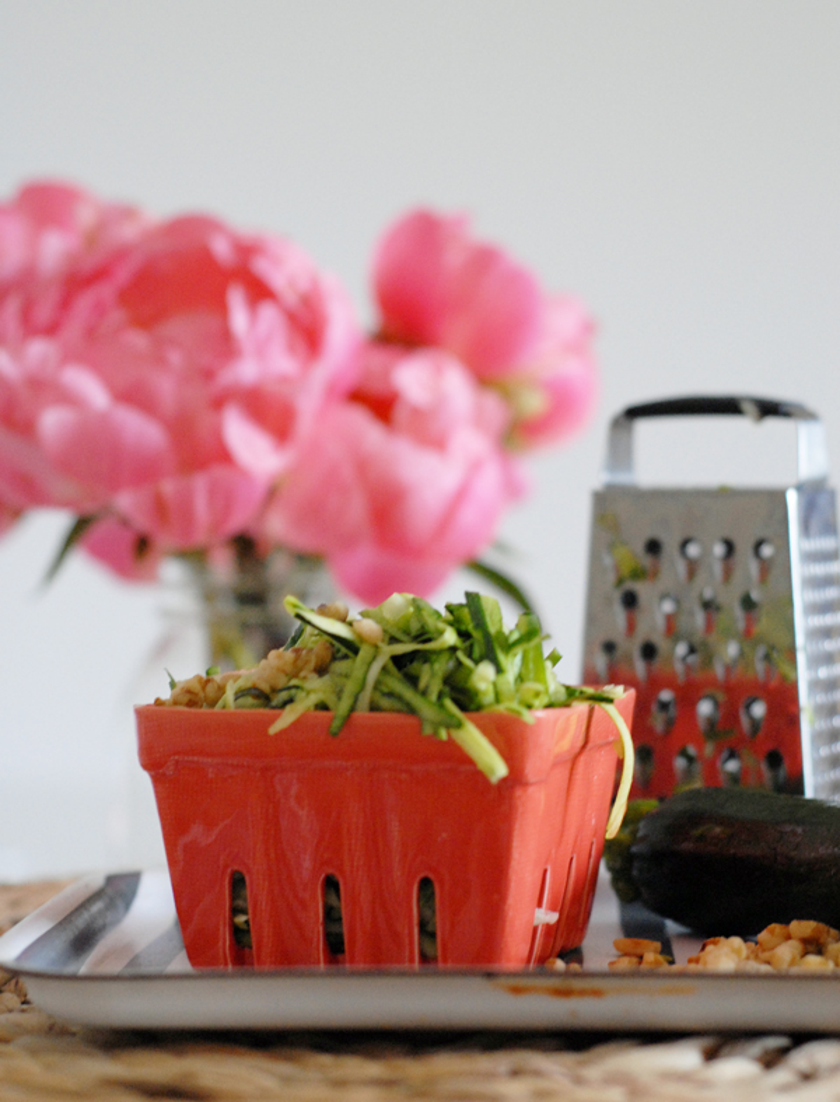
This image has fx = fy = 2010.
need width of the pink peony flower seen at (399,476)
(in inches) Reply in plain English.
Somewhere near 3.2 inches.
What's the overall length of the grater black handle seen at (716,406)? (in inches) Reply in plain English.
About 3.3 inches, I think.
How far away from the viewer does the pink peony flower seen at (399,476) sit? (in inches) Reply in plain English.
Its depth is about 27.0 inches.
